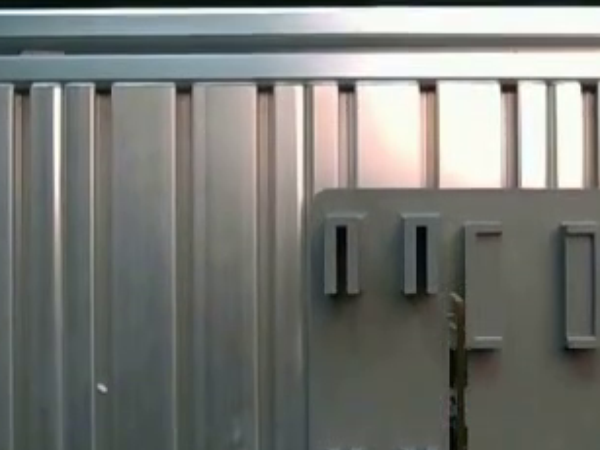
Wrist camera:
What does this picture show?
It shows a close view of a silvery metal surface with vertical ribs, partly covered at the lower right by a flat grey panel with raised rectangular features.
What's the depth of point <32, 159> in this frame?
39.3 cm
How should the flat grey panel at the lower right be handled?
Hold it gently by its edges.
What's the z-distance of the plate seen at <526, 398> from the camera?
35.4 cm
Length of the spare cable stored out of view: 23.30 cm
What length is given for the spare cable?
23.30 cm
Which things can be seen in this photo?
A ribbed silvery metal surface with horizontal rails along the top, and a flat grey panel with raised rectangular brackets and a dark gap.
